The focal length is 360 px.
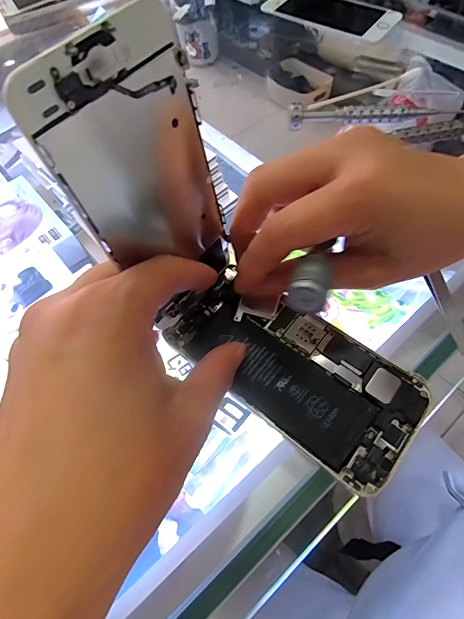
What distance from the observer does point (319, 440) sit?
0.157 meters

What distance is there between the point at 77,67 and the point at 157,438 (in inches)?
4.13

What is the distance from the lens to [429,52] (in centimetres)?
32.0

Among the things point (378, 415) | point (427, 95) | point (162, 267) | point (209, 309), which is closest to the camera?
point (162, 267)

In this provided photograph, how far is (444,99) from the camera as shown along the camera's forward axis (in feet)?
0.911

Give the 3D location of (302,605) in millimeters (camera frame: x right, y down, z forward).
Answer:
(97, 406, 495)

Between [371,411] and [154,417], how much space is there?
0.331 ft

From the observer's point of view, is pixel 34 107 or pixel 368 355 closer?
pixel 34 107

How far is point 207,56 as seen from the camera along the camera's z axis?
1879 mm

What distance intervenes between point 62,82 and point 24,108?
0.012 metres

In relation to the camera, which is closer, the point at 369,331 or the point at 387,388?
the point at 387,388

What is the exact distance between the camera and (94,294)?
0.109 m

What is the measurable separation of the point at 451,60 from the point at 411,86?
2.38 inches

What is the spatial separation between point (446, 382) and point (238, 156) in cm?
87.2

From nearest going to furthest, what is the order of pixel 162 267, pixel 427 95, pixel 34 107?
pixel 34 107 < pixel 162 267 < pixel 427 95

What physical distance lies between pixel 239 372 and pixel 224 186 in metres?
0.465

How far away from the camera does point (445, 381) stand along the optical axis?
105.5 centimetres

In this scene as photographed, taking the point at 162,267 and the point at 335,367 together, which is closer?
the point at 162,267

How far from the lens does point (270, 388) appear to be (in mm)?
170

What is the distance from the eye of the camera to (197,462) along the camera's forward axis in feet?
0.865

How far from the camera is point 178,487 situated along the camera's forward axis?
0.367ft

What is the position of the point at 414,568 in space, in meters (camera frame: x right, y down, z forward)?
(0.120, 0.170, 0.237)

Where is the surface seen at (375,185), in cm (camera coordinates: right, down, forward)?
(5.3, -4.6, 13.4)
